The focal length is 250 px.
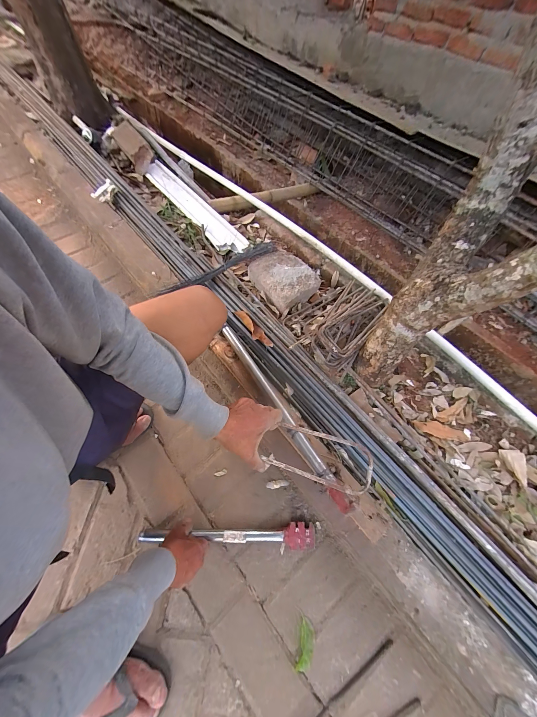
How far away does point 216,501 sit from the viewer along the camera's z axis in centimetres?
61.7

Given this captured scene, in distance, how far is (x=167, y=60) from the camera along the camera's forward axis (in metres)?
1.35

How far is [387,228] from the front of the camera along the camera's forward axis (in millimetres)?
1206

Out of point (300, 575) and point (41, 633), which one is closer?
point (41, 633)

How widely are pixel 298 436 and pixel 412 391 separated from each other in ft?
1.36

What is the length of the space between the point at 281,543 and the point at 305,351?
47.6cm

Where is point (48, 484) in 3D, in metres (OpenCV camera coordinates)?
(-0.213, 0.122, 0.242)

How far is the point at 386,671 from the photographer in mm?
494

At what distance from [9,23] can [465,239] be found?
249.4cm

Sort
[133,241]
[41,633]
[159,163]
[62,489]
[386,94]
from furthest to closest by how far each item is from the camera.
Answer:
[386,94] > [159,163] > [133,241] > [41,633] > [62,489]

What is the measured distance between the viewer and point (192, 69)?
1304 mm

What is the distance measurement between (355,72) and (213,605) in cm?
202.3

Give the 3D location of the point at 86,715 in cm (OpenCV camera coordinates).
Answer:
(-29.4, 57.6, 40.4)

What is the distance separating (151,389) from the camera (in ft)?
1.30

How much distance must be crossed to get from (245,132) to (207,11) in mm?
410

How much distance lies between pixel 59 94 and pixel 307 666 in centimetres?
189.2

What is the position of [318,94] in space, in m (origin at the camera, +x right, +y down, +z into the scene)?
(0.203, -1.069, 1.014)

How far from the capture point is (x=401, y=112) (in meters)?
1.10

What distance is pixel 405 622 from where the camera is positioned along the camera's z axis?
20.65 inches

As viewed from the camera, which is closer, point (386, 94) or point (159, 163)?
point (159, 163)

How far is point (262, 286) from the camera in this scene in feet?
2.63

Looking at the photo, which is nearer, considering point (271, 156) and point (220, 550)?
point (220, 550)

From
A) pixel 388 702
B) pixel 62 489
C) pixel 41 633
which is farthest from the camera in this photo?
pixel 388 702
